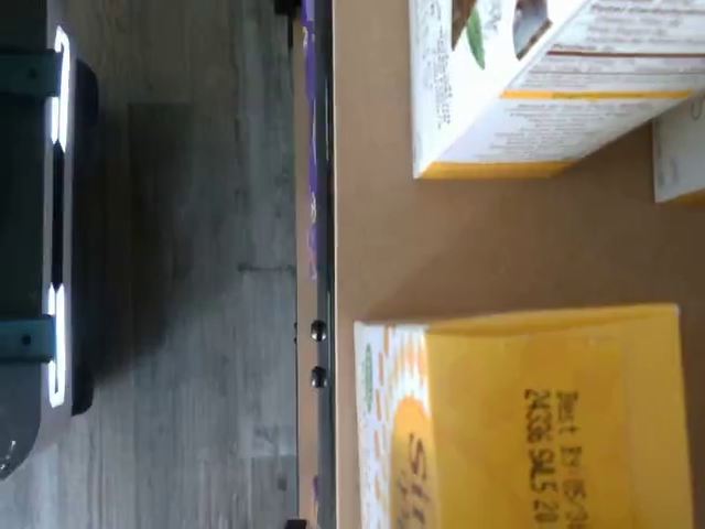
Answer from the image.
Query: The spot at (472, 28) vs the spot at (366, 311): is the first one nearer the camera? True or false?
Result: True
Query: I want to know how far the spot at (93, 268) is from the camera. [m] Just the number.
Result: 0.932
Query: From where this photo was taken, how far away is the spot at (633, 509) in m? Just the number.
Result: 0.110
Query: More than 0.062 m between the camera and the spot at (684, 41)? True or false?
Result: True
Query: The spot at (104, 79) or the spot at (483, 461): which one is nearer the camera?
Result: spot at (483, 461)
Query: How far from the spot at (472, 28) is the spot at (366, 311) in m? Just the number.
Result: 0.111
